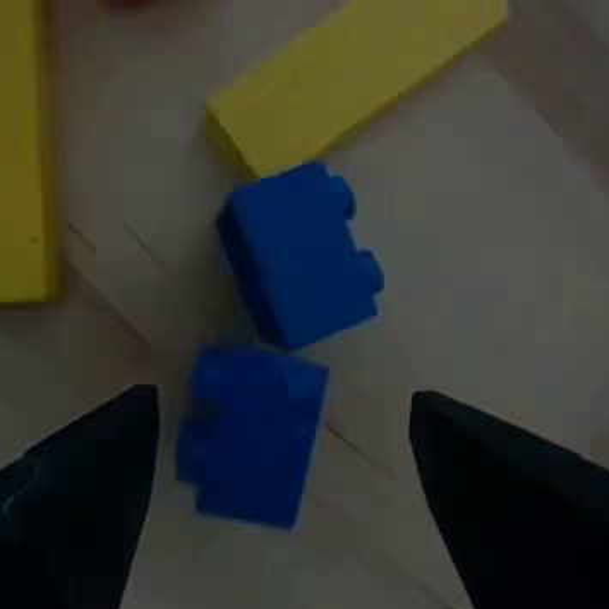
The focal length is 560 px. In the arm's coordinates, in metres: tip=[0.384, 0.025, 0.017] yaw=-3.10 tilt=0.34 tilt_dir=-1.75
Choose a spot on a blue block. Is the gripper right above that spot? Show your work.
Blue block: at (311, 282)
Spot straight below the gripper: (294, 405)
Gap right in the image ~ 0.002 m
Gap up in the image ~ 0.024 m
Image right, in the arm's axes = (cos(yaw), sin(yaw)) = (cos(-3.10), sin(-3.10)) = (-0.999, -0.042)
Image up, in the arm's axes = (-sin(yaw), cos(yaw)) = (0.042, -0.999)
Move = gap right * image right + gap up * image up = 0.002 * (-0.999, -0.042) + 0.024 * (0.042, -0.999) = (-0.001, -0.024) m
Target = tip + move = (0.384, 0.025) + (-0.001, -0.024) = (0.383, 0.001) m
Distance to move = sqrt((-0.001)**2 + (-0.024)**2) = 0.024 m
Lined up (within 0.02 m)? 0.024 >= 0.02, so no
